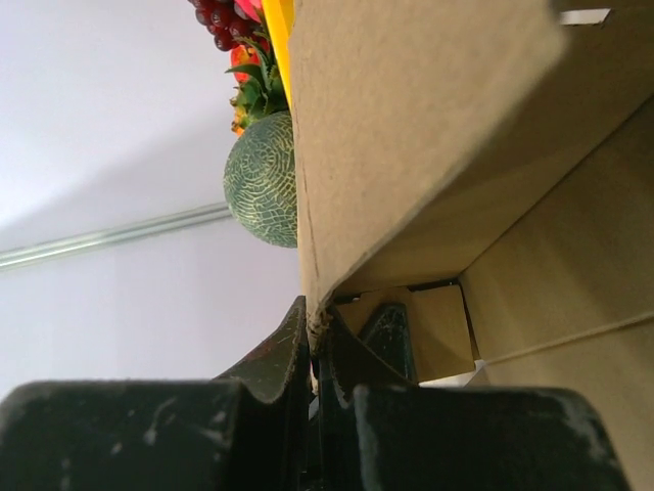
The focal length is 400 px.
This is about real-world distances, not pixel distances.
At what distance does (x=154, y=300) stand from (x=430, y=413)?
94.0cm

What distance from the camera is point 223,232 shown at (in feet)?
3.141

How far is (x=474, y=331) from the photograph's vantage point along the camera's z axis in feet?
0.666

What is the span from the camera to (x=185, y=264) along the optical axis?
3.018 ft

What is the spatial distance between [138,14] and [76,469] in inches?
25.00

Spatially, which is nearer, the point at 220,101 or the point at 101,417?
the point at 101,417

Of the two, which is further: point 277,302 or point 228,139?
point 277,302

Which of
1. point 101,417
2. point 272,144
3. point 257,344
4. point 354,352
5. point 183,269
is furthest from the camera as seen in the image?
point 183,269

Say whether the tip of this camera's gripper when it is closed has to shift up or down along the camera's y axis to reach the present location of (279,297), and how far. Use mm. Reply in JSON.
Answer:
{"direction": "down", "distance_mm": 88}

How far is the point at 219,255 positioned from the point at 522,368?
83.3cm

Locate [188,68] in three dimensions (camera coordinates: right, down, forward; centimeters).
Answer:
(-21.3, -27.8, 61.2)

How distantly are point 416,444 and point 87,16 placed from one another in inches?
25.75

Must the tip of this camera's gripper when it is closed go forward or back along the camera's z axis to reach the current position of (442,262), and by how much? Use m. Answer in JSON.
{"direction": "forward", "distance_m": 0.036}

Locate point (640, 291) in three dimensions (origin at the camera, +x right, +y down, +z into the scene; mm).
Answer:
(92, 12, 117)

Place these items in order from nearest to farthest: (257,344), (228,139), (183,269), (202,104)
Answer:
1. (202,104)
2. (228,139)
3. (257,344)
4. (183,269)

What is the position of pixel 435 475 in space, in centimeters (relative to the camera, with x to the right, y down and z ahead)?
(0.8, 1.7, 2.9)

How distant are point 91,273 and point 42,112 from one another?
1.329ft

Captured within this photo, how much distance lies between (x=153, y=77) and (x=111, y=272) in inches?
19.17

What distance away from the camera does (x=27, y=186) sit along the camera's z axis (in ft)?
2.434

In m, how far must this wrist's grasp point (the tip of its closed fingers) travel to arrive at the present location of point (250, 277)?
0.783

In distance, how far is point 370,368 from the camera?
8.3 centimetres

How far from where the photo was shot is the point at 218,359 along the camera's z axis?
0.834 meters

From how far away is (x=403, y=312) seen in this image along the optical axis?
203mm

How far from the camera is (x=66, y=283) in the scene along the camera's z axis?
35.08 inches

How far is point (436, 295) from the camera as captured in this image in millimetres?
204

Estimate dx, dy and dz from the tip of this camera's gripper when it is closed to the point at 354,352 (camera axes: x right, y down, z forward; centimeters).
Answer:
(1.0, 0.4, -5.7)
